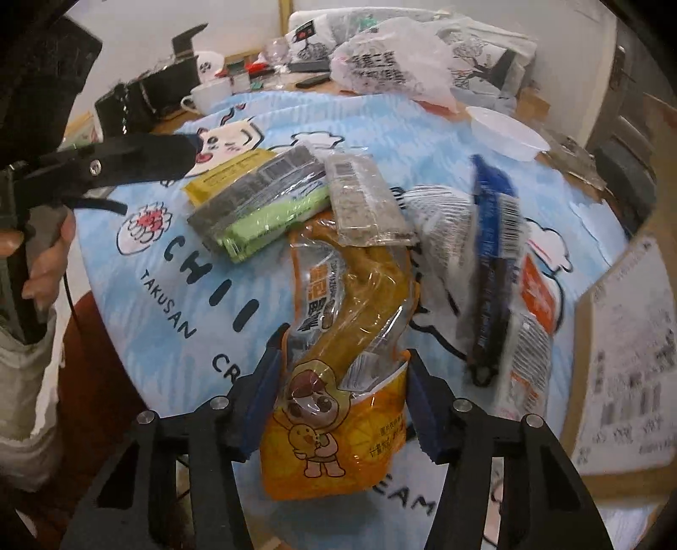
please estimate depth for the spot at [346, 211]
15.0 cm
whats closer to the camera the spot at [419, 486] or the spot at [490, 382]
the spot at [419, 486]
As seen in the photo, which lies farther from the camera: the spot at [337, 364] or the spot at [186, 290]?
the spot at [186, 290]
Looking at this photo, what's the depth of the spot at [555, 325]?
14.0 cm
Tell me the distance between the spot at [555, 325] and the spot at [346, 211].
17.1 cm
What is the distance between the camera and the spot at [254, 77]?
51.7 cm
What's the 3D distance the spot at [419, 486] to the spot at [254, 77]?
84.3 cm
